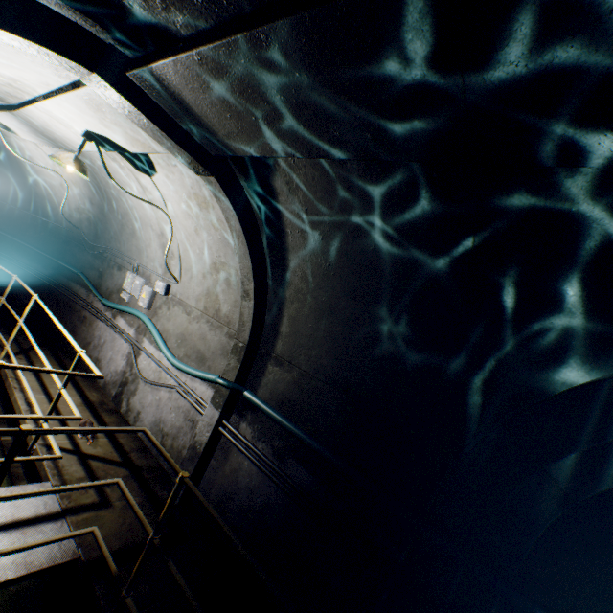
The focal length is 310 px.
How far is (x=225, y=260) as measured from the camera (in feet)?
14.2

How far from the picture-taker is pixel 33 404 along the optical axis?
4492mm

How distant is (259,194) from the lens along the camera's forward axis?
309 centimetres

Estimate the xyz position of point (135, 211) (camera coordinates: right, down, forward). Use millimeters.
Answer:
(-3210, -1789, 5754)

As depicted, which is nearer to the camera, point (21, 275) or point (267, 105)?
point (267, 105)

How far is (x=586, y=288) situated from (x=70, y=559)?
4.44 meters

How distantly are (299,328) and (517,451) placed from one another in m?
2.33

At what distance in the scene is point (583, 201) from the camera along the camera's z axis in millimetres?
1460

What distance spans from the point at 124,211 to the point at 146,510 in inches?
209

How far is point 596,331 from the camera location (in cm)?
183

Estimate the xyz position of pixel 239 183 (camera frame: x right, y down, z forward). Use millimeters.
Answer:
(-677, -1252, 3117)

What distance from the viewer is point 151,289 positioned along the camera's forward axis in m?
5.72

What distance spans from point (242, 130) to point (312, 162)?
1.76 ft

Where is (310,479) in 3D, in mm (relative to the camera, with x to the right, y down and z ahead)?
(46, 1864, 3305)

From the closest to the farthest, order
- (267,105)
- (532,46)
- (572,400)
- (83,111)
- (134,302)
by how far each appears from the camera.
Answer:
1. (532,46)
2. (267,105)
3. (572,400)
4. (83,111)
5. (134,302)

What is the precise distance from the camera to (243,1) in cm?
134

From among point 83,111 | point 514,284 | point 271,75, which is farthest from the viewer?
point 83,111

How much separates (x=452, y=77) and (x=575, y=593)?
3.64 metres

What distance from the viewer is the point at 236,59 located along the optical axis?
1.54 m

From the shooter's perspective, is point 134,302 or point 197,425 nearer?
point 197,425

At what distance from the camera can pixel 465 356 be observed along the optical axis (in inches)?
97.2

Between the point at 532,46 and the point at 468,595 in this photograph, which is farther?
the point at 468,595

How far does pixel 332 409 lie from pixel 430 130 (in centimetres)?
276
